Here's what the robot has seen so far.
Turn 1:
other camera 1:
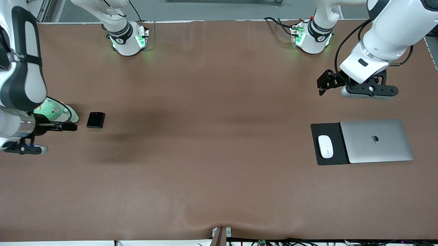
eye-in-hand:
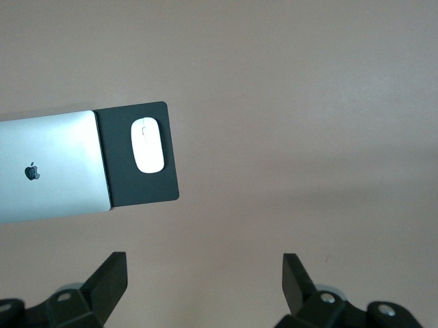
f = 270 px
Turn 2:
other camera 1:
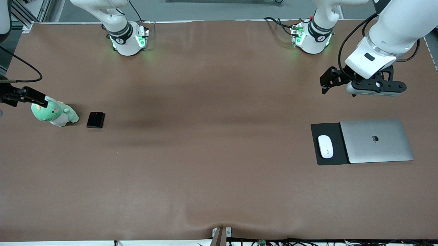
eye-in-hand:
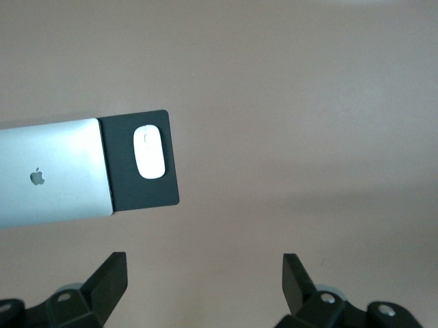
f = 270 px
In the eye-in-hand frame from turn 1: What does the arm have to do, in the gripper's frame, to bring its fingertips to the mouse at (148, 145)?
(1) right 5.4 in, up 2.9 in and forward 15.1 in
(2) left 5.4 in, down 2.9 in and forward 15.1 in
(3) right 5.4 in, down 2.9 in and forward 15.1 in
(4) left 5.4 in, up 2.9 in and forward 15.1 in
4
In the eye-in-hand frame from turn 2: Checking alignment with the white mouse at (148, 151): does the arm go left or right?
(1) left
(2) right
1
